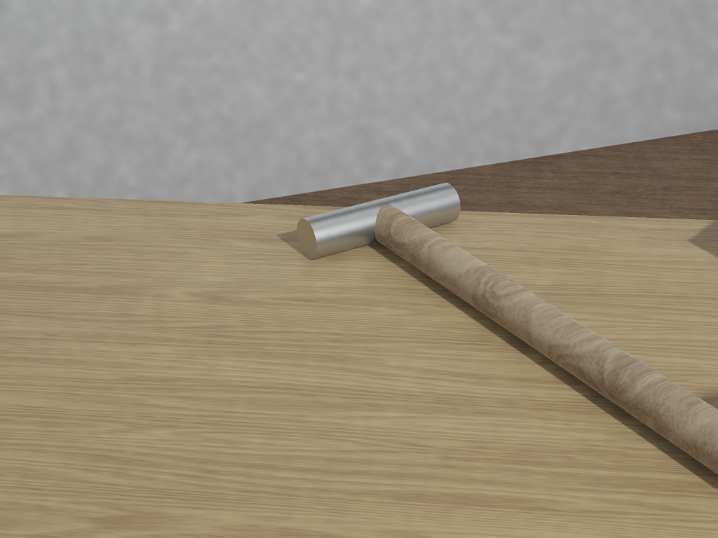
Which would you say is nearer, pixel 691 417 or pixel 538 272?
pixel 691 417

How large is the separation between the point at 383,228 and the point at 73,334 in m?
0.204

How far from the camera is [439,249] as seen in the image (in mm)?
696

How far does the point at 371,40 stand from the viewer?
300.9 centimetres

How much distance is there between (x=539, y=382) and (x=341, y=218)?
0.626 feet

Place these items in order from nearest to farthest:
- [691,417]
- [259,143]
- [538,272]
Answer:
[691,417] → [538,272] → [259,143]

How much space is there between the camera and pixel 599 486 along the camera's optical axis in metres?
0.528

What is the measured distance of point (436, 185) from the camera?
2.552 feet

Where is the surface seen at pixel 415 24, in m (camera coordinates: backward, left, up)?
(-3.035, -0.148, 0.639)

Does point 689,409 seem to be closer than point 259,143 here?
Yes

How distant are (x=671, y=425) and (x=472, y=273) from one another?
165mm

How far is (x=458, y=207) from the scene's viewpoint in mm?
775

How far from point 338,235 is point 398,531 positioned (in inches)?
10.60

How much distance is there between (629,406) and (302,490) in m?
0.165

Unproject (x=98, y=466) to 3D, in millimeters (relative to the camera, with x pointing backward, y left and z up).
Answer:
(-546, 123, -93)

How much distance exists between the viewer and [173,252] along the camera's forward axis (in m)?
0.752

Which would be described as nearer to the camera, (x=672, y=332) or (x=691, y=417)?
(x=691, y=417)

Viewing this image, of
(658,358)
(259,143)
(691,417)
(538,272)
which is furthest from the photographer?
(259,143)

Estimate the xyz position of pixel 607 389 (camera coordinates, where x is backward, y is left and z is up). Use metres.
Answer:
(-0.577, -0.124, -0.060)

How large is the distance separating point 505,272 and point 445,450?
19.4cm

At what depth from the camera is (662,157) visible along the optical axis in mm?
3328

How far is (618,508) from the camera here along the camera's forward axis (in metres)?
0.513

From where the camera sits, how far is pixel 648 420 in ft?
1.825
